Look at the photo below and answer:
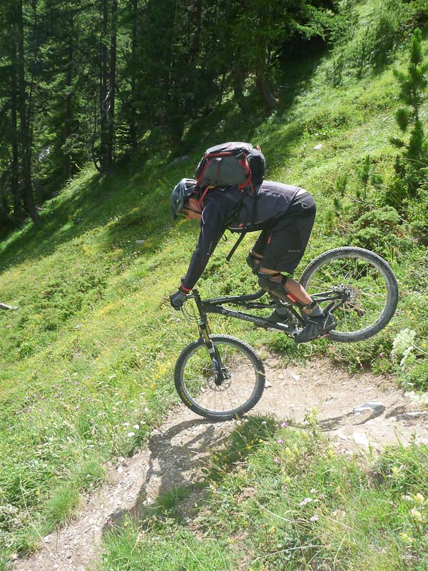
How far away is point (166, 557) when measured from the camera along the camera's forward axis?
3.73m

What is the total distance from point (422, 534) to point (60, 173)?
1597 inches

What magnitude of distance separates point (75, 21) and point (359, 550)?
113 feet

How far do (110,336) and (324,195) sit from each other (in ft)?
18.6

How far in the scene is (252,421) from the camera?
496 centimetres

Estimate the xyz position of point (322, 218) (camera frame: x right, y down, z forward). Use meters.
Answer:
(2.07, -1.28, 8.66)

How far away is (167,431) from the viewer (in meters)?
5.62

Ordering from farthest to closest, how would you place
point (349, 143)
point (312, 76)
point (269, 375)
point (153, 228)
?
point (312, 76)
point (153, 228)
point (349, 143)
point (269, 375)

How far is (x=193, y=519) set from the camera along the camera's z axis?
4.07 metres

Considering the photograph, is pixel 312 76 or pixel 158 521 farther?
pixel 312 76

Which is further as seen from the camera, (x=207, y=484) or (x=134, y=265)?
(x=134, y=265)

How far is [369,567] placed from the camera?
2.76 meters

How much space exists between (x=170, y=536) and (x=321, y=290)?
333cm

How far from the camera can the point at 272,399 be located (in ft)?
18.1

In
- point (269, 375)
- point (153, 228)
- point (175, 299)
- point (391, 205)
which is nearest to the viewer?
point (175, 299)

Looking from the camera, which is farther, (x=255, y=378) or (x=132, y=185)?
(x=132, y=185)

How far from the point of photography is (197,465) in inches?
192

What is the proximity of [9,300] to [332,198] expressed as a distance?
14.4m

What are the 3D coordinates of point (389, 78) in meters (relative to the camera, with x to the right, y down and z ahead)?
(6.41, -7.59, 16.64)

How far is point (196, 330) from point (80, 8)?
28.4 m

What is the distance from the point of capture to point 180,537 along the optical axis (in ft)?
12.7

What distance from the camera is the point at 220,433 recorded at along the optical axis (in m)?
5.27

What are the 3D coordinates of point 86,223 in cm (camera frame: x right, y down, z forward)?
(-657, -322, 2345)
